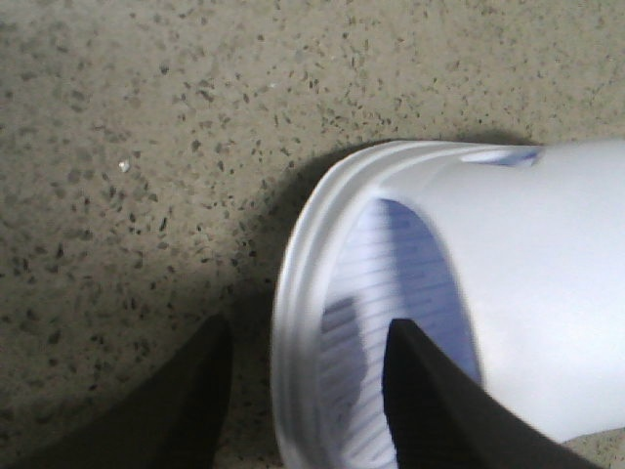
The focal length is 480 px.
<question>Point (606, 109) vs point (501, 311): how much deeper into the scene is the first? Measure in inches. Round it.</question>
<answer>Depth-wise, point (606, 109) exceeds point (501, 311) by 5 in.</answer>
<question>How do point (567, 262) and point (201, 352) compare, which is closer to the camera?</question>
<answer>Looking at point (567, 262) and point (201, 352), the camera sits closer to point (201, 352).</answer>
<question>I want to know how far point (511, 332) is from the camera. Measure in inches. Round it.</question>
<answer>Point (511, 332) appears at a camera distance of 5 in.</answer>
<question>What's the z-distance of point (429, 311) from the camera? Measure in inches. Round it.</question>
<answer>Seen from the camera, point (429, 311) lies at a depth of 5 in.</answer>
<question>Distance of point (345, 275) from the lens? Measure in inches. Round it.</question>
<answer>The depth at point (345, 275) is 5 in.</answer>
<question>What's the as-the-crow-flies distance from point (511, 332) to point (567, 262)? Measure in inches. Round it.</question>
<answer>Point (567, 262) lies at a distance from point (511, 332) of about 1 in.</answer>
